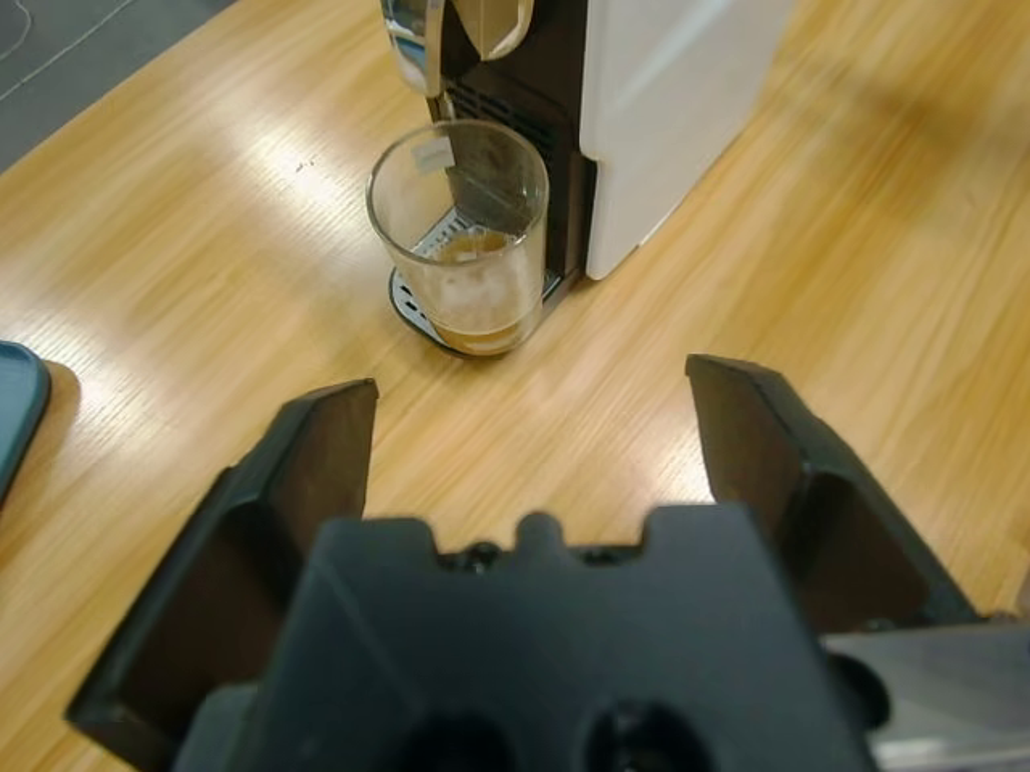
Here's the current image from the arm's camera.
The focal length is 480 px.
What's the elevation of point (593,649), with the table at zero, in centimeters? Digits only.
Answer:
20.3
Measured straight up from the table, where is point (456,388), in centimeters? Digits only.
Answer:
0.0
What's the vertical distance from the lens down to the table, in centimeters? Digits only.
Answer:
25.3
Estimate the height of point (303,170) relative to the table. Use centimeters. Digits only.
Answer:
0.0
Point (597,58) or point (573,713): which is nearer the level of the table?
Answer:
point (597,58)
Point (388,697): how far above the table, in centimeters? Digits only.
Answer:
20.5
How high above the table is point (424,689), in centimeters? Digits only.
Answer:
20.5
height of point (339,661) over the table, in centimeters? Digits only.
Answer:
20.3
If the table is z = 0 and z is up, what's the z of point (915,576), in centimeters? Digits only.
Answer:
18.7
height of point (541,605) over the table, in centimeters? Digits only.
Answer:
20.1
